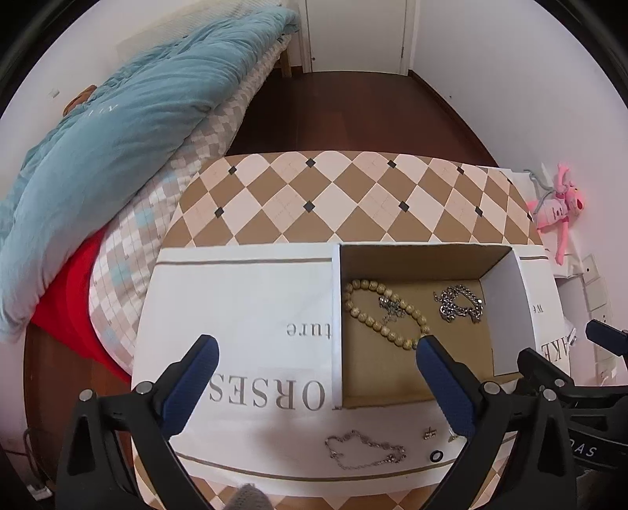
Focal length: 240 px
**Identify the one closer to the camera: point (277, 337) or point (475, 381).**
point (475, 381)

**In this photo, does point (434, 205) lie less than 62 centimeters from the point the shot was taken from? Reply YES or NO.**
YES.

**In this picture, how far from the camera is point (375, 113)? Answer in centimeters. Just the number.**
119.0

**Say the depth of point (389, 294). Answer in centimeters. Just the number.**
22.7

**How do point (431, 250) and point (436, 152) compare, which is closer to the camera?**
point (431, 250)

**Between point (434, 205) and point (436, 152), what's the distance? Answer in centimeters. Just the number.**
100.2

